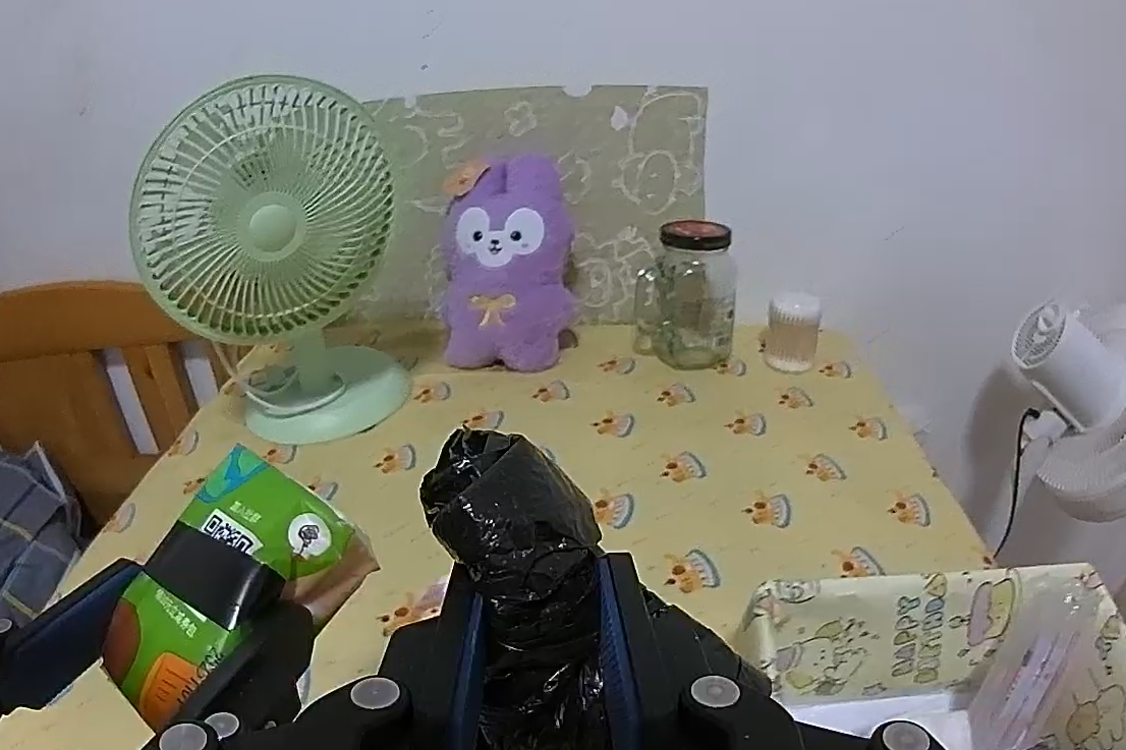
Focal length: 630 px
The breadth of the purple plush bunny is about 125 millimetres.
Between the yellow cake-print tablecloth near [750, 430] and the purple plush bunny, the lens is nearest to the yellow cake-print tablecloth.
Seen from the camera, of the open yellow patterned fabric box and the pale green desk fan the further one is the pale green desk fan.
